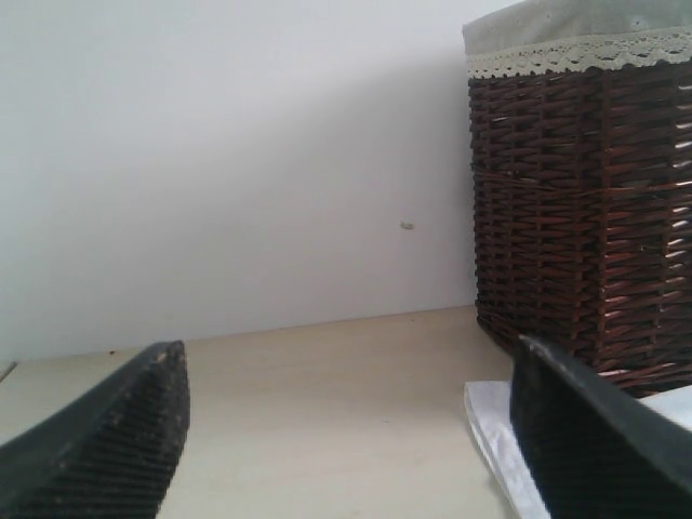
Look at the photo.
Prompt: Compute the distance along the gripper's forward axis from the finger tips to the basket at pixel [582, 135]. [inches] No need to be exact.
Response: 13 inches.

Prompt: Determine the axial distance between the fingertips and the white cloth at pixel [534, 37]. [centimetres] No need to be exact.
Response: 37 centimetres.

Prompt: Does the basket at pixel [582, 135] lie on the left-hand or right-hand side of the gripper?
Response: Right.

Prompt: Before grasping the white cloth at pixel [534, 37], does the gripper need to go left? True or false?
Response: False.

